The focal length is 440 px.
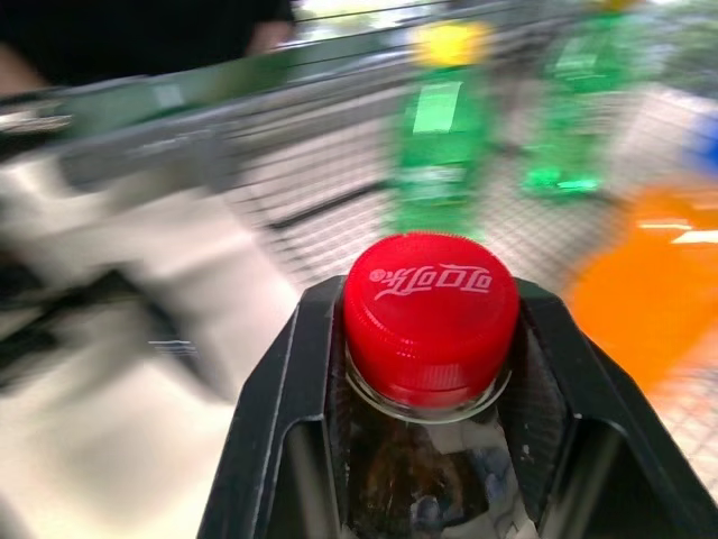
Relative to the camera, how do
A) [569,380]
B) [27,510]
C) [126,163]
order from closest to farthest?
[569,380], [27,510], [126,163]

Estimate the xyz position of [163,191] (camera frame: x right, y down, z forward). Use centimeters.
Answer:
(-15.6, -6.3, 36.5)

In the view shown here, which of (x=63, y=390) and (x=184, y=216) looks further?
(x=184, y=216)

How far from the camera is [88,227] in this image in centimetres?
36.0

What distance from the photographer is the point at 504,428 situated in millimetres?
79

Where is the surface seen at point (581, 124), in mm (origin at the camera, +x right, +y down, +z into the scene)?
(178, -111, 340)

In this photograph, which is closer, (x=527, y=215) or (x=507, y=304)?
(x=507, y=304)

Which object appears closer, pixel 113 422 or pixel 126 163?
pixel 113 422

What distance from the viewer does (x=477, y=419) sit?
78 mm

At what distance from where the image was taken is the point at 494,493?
3.22 inches

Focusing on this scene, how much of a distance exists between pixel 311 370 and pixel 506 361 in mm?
36

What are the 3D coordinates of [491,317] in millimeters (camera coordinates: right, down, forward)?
(22, 8, 68)

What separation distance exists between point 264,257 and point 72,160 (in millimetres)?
145

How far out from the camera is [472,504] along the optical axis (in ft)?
0.269

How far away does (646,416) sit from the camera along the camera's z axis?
0.060 meters

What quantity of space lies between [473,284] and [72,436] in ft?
0.777

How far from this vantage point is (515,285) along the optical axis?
0.243 ft

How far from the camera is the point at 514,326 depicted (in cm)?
7.1

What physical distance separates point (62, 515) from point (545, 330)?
233 mm

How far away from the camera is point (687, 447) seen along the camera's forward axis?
8.76 inches

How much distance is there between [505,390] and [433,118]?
0.194 m

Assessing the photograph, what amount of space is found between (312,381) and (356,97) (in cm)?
43.8

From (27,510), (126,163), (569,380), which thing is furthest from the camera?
(126,163)
